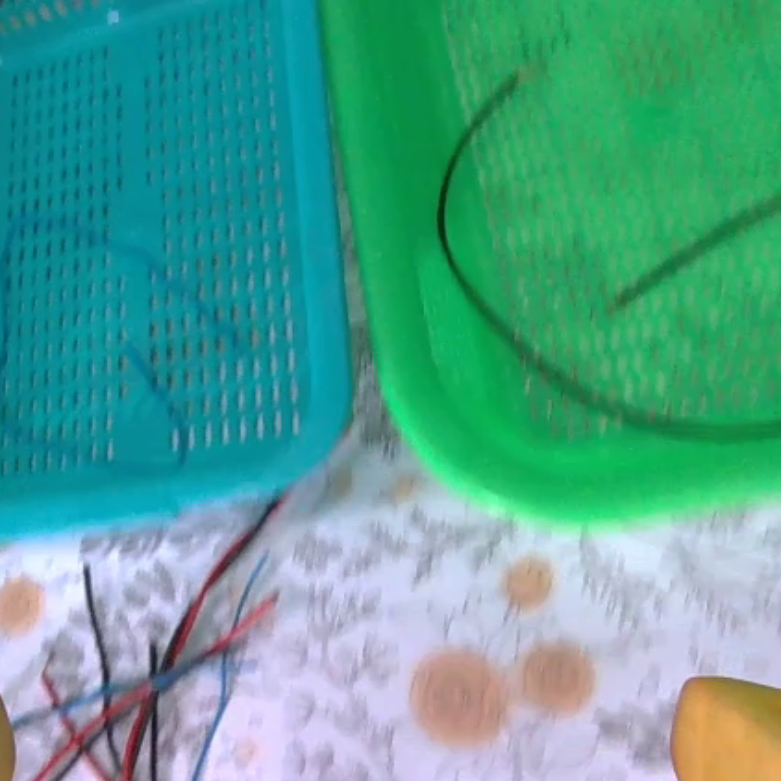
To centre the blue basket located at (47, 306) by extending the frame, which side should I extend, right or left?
Left.

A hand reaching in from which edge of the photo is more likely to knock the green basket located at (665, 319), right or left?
Right.

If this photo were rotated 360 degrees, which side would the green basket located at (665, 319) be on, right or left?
Right.

